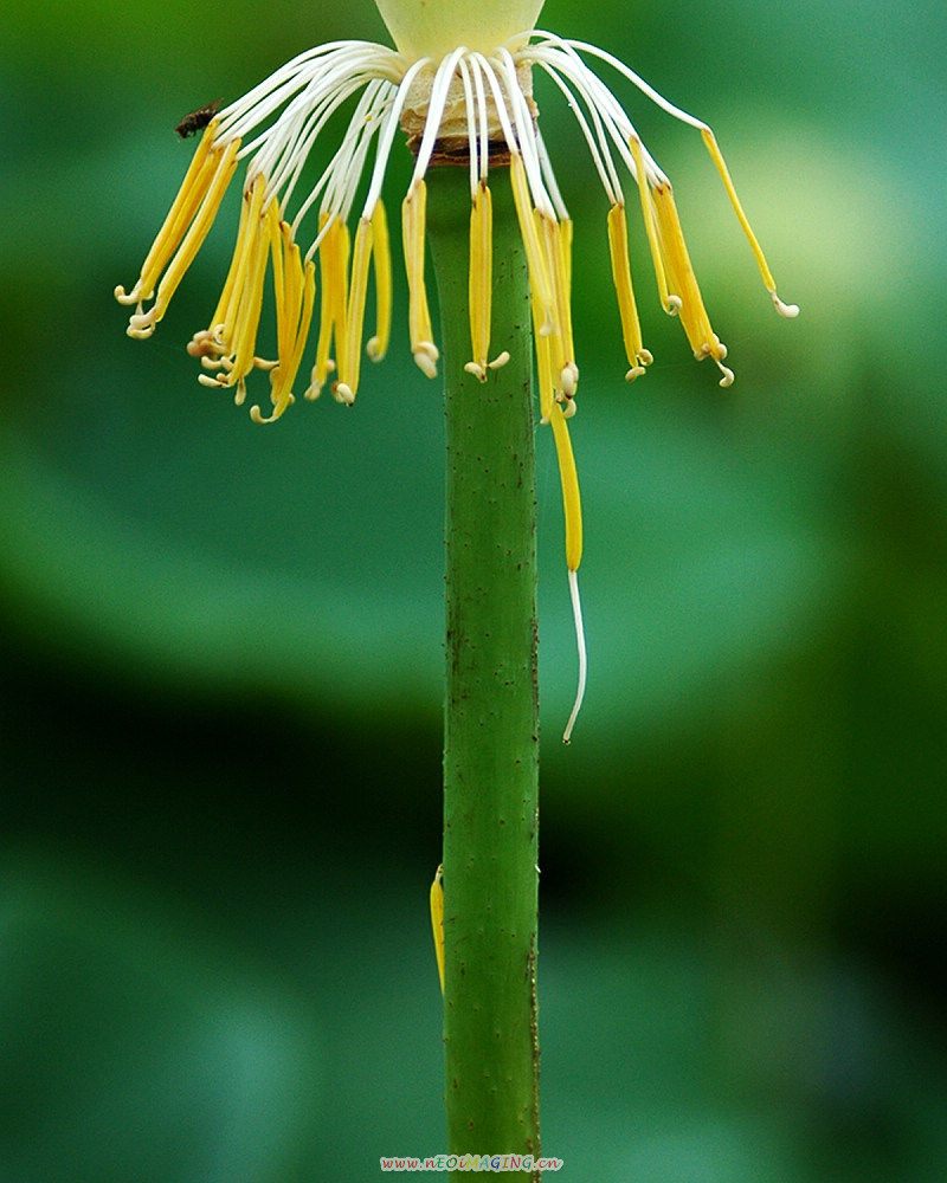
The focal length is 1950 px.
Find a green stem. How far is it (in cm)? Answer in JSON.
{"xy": [491, 692], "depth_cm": 17.9}
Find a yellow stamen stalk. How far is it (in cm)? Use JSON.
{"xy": [481, 278], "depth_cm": 17.2}
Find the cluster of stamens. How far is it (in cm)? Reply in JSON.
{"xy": [347, 264], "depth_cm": 19.4}
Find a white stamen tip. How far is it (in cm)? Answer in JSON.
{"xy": [581, 654], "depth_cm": 18.8}
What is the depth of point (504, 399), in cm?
17.6
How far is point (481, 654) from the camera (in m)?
0.18
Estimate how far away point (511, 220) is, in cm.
17.7
